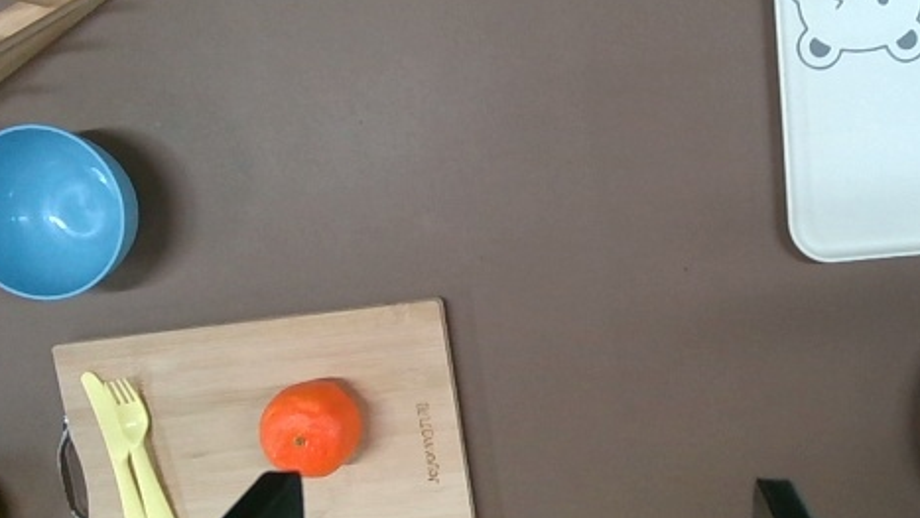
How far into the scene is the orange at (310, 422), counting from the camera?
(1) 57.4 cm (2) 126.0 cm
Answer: (1)
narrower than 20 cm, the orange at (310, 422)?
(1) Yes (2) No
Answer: (1)
